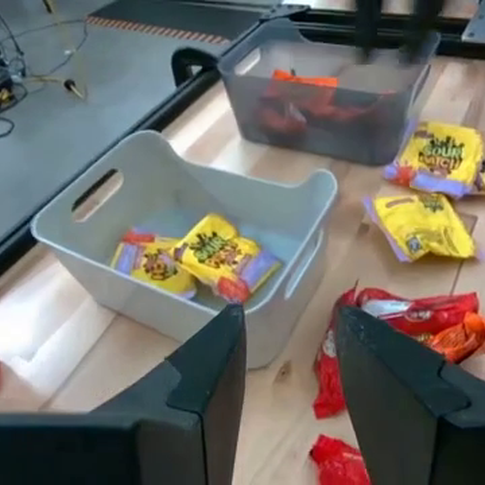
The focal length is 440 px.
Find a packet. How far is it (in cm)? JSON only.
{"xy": [228, 262], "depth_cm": 33.9}
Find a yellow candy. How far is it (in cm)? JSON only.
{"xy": [419, 222], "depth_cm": 34.5}
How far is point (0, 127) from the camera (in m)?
2.413
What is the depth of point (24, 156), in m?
2.167
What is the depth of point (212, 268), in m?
0.330
